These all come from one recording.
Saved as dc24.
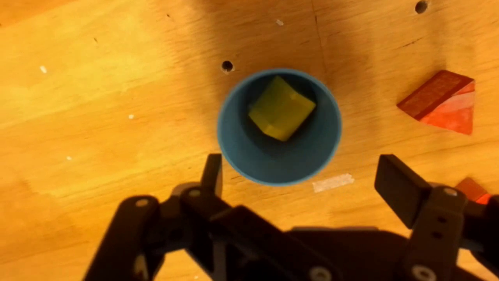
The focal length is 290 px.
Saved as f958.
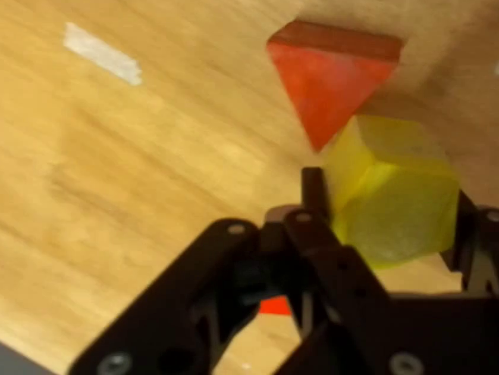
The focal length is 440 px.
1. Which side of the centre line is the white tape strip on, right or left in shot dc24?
right
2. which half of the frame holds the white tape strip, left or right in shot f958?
left
